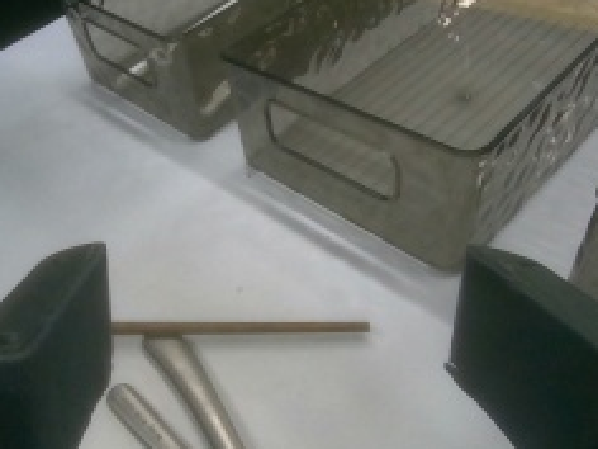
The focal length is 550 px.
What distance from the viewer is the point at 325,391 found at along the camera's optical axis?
0.783ft

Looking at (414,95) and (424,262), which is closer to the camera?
(424,262)

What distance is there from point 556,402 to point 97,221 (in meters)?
0.295

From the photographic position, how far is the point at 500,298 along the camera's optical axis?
9.0cm

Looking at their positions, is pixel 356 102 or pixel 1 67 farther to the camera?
pixel 1 67

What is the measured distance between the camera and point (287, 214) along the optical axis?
1.035 feet

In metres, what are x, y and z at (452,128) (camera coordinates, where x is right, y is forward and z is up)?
(0.092, 0.350, 0.058)

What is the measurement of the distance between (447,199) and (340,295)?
0.227 ft

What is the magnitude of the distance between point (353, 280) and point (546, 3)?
10.99 inches

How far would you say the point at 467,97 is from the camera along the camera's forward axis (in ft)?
1.213

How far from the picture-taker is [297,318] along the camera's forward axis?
26.6cm

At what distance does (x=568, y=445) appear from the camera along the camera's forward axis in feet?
0.251

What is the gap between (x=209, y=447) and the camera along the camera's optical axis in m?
0.224

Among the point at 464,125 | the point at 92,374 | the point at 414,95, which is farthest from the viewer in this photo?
the point at 414,95

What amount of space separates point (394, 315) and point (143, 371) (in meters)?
0.121

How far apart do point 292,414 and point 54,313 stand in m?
0.178

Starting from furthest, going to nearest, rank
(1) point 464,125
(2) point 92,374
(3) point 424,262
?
1. (1) point 464,125
2. (3) point 424,262
3. (2) point 92,374

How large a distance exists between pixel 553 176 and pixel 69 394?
0.298m

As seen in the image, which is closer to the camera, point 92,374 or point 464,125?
point 92,374

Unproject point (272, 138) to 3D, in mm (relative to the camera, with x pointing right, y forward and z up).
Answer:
(-15, 307, 47)

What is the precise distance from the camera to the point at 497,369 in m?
0.091

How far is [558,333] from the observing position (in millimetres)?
78

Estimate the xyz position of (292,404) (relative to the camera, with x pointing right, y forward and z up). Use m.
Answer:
(-0.003, 0.235, -0.077)
